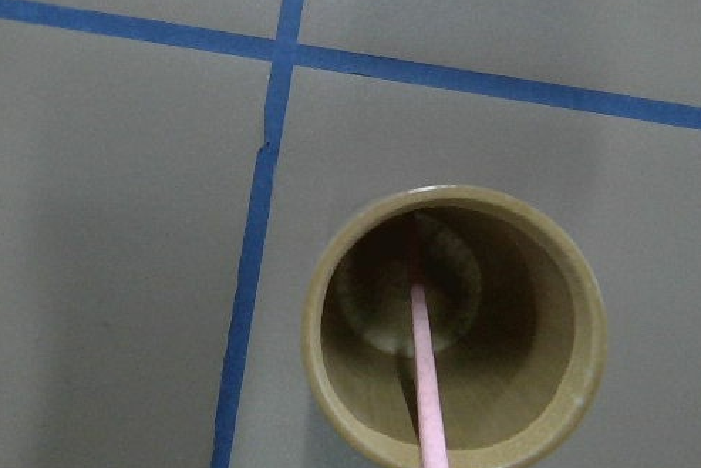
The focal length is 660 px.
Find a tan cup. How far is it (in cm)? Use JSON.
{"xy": [506, 386], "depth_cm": 22.0}
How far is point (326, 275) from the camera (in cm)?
18.2
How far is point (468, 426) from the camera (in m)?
0.205
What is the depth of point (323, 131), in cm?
30.4
